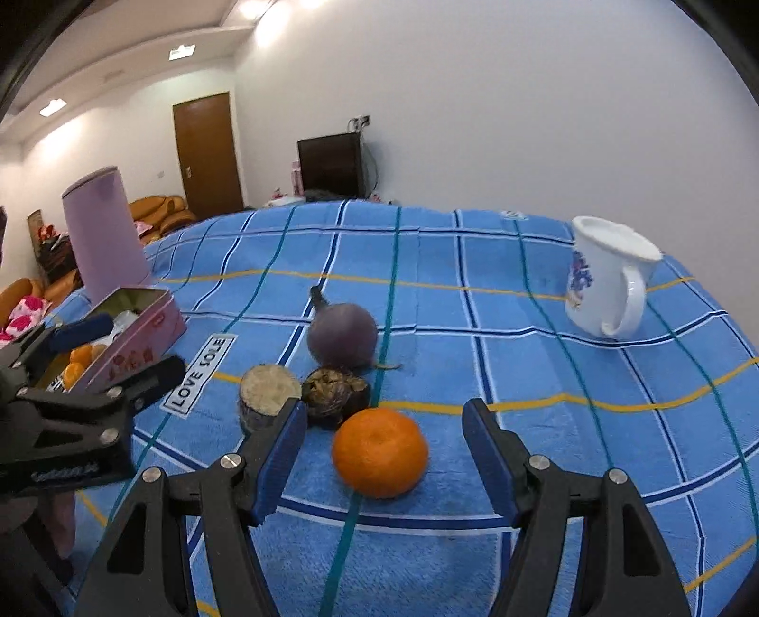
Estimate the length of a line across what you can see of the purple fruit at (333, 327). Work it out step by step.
Real span ≈ 4.6 cm
Endpoints: (309, 326), (376, 330)
Span in the image = √((376 - 309)² + (330 - 326)²) = 67 px
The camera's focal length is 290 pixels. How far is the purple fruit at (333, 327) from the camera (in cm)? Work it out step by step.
Distance = focal length · real span / span in the image = 290 · 4.6 / 67 = 19.9 cm
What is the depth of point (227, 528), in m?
0.046
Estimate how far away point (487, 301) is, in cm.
27.9
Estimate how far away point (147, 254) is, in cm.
43.4
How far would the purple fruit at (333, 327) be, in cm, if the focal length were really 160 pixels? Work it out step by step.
Distance = focal length · real span / span in the image = 160 · 4.6 / 67 = 11.0 cm
